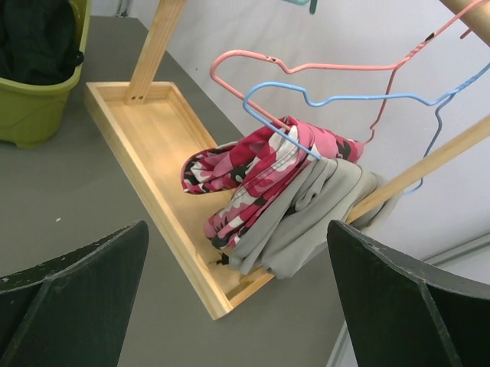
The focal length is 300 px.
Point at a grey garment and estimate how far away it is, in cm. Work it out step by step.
Pixel: (288, 235)
Endpoints: (261, 265), (354, 164)
Span in pixels = √((354 - 261)² + (265 - 164)²) = 137 px
Physical span ≈ 20.6 cm
Depth = focal length · physical span / span in pixels = 300 · 20.6 / 137 = 45.1 cm
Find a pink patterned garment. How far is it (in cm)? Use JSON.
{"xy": [259, 164], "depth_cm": 39.8}
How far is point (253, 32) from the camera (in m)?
0.81
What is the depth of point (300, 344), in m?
0.63
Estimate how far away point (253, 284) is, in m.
0.59
